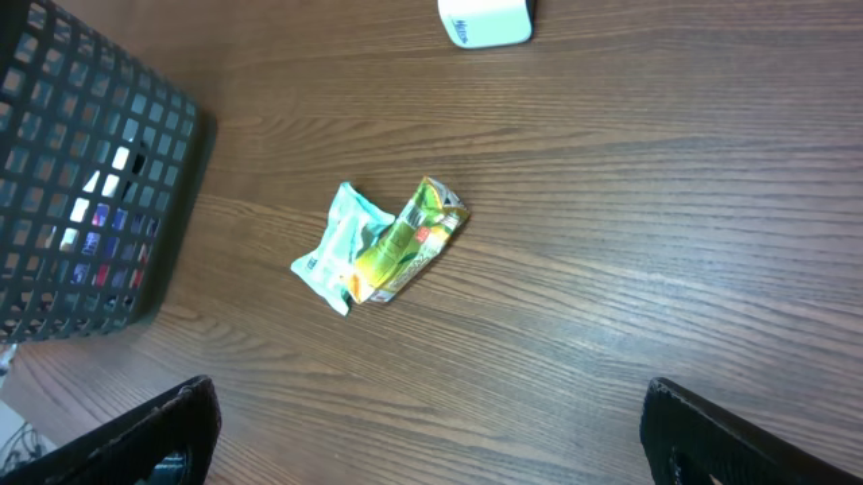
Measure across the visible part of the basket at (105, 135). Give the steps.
Physical size ≈ 35.7 cm
Opposite edges: (107, 39), (107, 332)
Size in pixels = 332 - 39 = 293 px
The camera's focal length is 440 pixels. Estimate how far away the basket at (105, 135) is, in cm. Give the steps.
Distance = focal length × physical size / size in pixels = 440 × 35.7 / 293 = 53.6 cm
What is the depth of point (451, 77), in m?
0.484
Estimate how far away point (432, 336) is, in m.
0.428
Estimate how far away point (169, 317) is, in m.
0.613
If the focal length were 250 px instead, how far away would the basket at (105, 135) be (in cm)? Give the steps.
Distance = focal length × physical size / size in pixels = 250 × 35.7 / 293 = 30.5 cm
